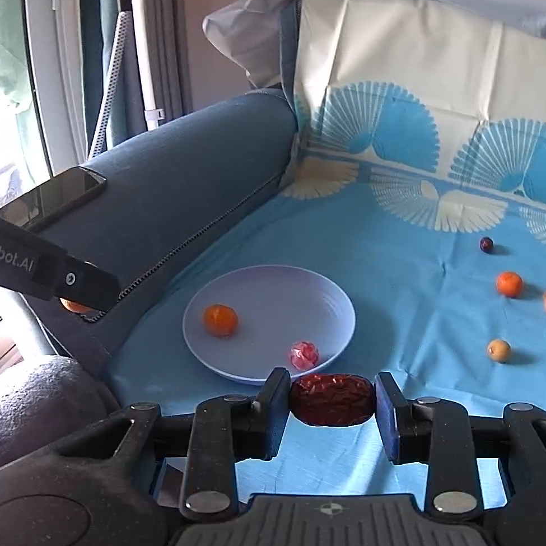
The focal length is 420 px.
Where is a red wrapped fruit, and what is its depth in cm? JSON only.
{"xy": [303, 354], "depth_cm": 42.3}
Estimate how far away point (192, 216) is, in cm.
57.2
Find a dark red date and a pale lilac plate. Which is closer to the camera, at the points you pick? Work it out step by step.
Dark red date: at (332, 399), depth ≈ 13.2 cm
Pale lilac plate: at (331, 299), depth ≈ 51.3 cm
Compare the depths: 13.2 < 51.3
Closer to the camera: dark red date
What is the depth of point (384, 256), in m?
0.623
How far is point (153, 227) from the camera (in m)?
0.500
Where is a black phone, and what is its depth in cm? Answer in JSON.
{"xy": [57, 196], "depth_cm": 40.5}
